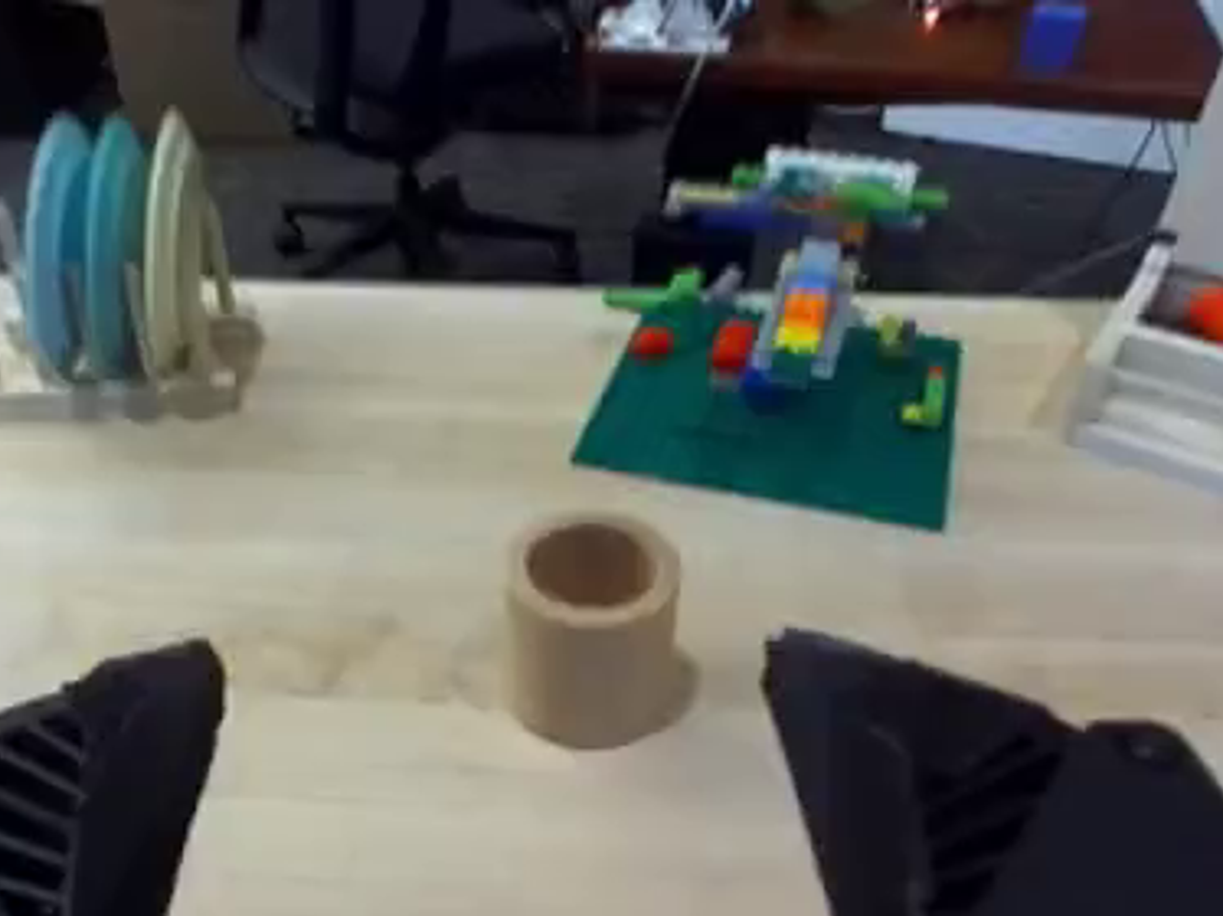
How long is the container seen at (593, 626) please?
7.9 centimeters.
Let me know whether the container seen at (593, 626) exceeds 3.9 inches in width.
No.
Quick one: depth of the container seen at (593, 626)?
37.1 centimeters.
